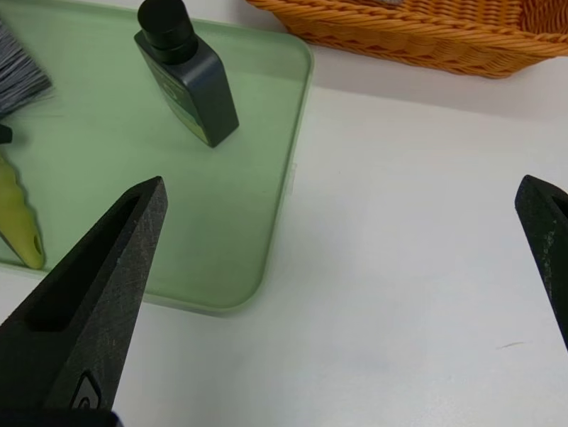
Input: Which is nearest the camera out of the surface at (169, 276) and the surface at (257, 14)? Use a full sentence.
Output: Of the surface at (169, 276) and the surface at (257, 14), the camera is closer to the surface at (169, 276).
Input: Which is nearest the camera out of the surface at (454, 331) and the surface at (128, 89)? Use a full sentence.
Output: Of the surface at (454, 331) and the surface at (128, 89), the camera is closer to the surface at (454, 331).
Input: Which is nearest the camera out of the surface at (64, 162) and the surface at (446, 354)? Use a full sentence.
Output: Of the surface at (64, 162) and the surface at (446, 354), the camera is closer to the surface at (446, 354).
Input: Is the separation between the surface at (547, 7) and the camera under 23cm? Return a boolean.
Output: false
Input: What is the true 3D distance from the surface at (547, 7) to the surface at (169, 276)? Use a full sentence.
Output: The distance from the surface at (547, 7) to the surface at (169, 276) is 41.2cm.
